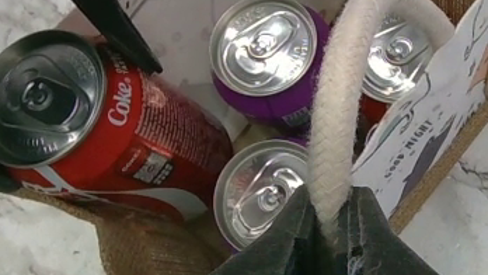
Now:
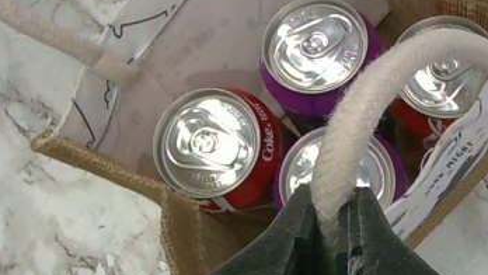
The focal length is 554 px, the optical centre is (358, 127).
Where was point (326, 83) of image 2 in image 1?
[280, 82]
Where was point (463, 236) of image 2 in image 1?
[444, 221]
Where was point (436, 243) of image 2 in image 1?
[418, 232]
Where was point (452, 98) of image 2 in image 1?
[410, 81]
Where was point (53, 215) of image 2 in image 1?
[26, 246]
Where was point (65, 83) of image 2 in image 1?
hidden
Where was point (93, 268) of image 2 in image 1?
out of view
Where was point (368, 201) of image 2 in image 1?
on the gripper
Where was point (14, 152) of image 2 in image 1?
out of view
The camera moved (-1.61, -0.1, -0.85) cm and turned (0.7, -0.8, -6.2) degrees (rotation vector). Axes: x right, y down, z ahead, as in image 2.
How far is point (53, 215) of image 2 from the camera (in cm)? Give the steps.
In image 1: (26, 246)
Lens distortion: too large to triangulate
Depth ≈ 38.8 cm
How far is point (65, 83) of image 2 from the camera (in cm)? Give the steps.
In image 1: hidden, so can't triangulate
Depth ≈ 42.0 cm
